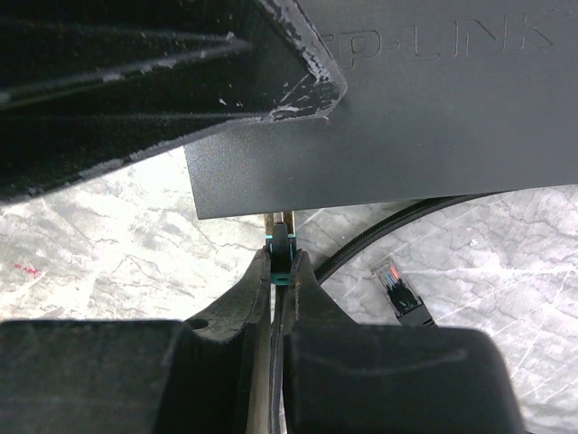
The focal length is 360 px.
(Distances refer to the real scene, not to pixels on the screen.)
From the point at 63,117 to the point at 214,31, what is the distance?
0.107ft

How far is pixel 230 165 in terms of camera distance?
4.54 inches

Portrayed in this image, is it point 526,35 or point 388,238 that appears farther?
point 388,238

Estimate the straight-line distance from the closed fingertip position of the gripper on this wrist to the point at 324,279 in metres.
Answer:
0.022

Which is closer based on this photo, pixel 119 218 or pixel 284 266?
pixel 284 266

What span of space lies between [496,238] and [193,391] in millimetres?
148

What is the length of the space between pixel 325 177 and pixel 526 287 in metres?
0.112

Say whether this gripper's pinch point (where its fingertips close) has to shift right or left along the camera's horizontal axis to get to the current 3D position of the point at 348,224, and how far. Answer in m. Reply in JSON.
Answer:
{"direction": "right", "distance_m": 0.028}

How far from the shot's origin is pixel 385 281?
0.154 metres

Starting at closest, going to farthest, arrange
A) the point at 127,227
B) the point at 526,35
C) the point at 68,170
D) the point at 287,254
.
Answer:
1. the point at 68,170
2. the point at 526,35
3. the point at 287,254
4. the point at 127,227

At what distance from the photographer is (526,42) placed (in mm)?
103

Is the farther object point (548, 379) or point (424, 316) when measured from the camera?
point (548, 379)

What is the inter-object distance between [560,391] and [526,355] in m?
0.029

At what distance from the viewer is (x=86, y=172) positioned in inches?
2.57

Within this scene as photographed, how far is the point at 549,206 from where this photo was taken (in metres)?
0.147

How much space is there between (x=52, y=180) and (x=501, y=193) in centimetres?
15.3

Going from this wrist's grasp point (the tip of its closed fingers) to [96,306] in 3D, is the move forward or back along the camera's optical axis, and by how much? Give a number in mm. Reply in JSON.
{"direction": "forward", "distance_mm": 19}

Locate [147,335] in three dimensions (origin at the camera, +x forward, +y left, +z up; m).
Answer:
(0.034, 0.014, -0.012)

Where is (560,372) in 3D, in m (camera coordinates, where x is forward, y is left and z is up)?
(0.172, -0.130, -0.077)

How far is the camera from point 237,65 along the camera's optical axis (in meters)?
0.066

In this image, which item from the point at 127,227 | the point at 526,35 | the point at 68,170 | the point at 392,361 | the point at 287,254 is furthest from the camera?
the point at 127,227

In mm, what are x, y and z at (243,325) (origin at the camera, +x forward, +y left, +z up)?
(73, 11, -23)

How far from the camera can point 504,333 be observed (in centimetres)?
16.6

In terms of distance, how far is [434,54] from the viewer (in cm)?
10.4

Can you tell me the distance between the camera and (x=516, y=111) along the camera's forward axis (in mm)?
110

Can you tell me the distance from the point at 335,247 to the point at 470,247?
0.058m

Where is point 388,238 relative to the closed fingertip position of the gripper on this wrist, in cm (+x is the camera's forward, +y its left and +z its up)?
(0.4, -4.5, 0.8)
